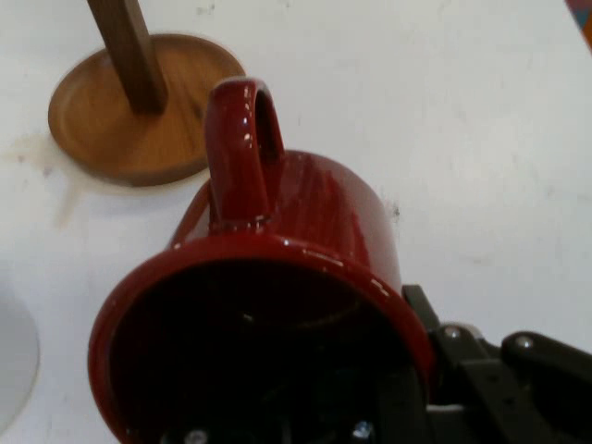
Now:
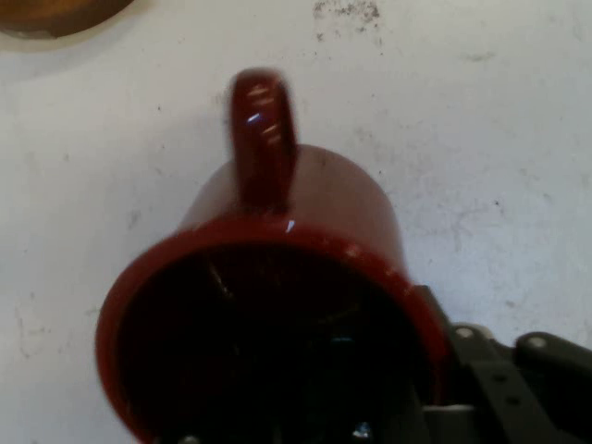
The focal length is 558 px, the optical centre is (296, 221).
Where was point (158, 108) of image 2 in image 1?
hidden
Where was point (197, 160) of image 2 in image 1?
hidden
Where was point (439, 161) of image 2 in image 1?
hidden
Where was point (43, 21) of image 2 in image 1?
[129, 174]
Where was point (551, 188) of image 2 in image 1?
hidden
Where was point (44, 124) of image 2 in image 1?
[110, 254]
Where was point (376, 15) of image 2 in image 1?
[396, 211]
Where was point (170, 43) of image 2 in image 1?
hidden
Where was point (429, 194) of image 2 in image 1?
hidden
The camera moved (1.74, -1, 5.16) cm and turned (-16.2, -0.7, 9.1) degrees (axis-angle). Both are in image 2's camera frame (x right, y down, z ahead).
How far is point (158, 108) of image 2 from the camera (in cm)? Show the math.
Match in image 1: hidden, so can't triangulate
Estimated depth ≈ 29.8 cm
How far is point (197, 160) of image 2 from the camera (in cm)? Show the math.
Match in image 1: hidden, so can't triangulate
Estimated depth ≈ 28.6 cm
